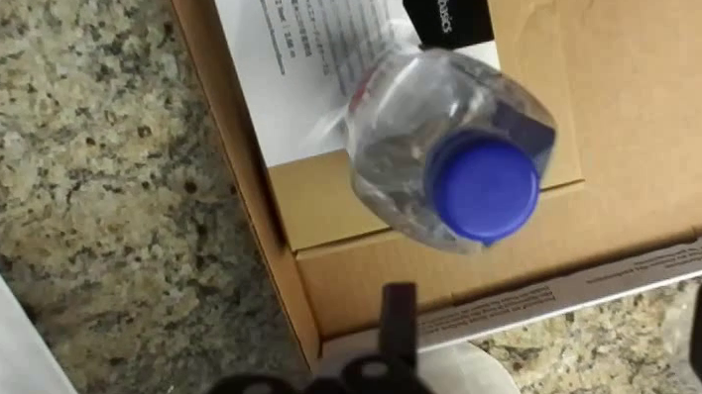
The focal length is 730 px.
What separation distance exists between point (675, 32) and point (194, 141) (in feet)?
0.87

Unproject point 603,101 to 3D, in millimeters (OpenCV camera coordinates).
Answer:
(139, -53, 394)

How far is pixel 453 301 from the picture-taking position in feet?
1.37

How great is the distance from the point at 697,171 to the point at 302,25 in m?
0.24

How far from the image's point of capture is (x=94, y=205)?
1.351 feet

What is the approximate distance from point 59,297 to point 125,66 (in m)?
0.14

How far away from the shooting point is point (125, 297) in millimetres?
425

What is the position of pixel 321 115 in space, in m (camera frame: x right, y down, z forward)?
(-0.014, -0.040, 0.369)

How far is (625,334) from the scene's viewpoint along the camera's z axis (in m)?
0.43

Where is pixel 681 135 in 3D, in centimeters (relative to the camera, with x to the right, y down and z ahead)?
(18.8, -3.6, 40.0)

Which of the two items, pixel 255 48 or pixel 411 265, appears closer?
pixel 255 48

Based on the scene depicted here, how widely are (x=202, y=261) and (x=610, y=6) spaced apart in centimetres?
26.3

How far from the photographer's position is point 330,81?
1.198 feet

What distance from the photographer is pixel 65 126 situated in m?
0.40

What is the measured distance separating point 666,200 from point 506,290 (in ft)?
0.35

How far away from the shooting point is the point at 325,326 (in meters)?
0.42

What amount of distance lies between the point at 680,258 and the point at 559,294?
7.4cm

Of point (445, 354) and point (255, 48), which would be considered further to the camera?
point (445, 354)

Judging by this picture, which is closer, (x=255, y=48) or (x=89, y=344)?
(x=255, y=48)

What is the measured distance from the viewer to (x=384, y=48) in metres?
0.36

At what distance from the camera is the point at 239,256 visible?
0.42 meters
